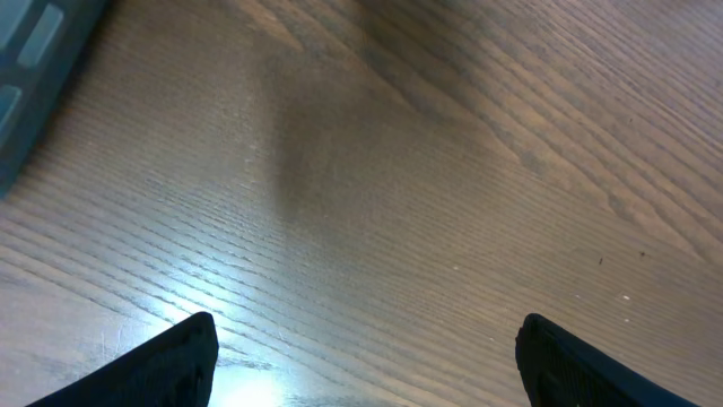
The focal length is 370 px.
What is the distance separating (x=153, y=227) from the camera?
209 millimetres

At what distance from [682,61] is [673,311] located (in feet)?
0.641

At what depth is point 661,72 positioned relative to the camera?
27.5cm

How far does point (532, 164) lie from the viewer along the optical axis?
0.257 metres

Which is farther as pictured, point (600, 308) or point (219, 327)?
point (600, 308)

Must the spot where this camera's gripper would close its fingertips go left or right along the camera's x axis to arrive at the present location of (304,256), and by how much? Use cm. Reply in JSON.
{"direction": "left", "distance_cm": 3.7}

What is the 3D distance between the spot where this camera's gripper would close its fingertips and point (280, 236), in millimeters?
139

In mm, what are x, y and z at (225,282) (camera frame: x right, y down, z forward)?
(-84, 47, 219)

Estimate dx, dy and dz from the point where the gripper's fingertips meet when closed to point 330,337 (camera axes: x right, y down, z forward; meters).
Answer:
(-0.021, 0.051, 0.139)

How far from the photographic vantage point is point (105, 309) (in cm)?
20.6

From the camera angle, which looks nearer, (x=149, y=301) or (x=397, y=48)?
(x=149, y=301)

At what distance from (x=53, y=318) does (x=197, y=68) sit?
161mm

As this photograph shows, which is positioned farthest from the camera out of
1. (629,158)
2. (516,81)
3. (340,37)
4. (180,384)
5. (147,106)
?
(629,158)

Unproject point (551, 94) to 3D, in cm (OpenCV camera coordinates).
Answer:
(13.2, -7.7, 25.7)

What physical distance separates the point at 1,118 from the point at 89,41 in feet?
0.213

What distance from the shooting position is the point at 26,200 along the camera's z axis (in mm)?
195

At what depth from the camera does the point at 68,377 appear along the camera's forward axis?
20.4cm

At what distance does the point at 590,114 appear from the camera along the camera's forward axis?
26.4cm

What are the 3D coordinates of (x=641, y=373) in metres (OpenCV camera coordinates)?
(0.218, 0.134, 0.287)

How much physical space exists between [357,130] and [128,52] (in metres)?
0.136

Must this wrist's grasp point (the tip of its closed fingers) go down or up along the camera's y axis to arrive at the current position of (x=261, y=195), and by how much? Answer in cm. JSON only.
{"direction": "up", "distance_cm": 3.9}

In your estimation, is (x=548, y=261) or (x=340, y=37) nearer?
(x=340, y=37)

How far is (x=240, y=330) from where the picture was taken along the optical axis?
0.730 feet

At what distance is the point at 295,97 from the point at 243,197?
68 mm

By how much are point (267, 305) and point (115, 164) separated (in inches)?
4.64

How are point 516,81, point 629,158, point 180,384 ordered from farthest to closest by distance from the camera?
point 629,158 > point 516,81 > point 180,384

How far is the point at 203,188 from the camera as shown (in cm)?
21.4
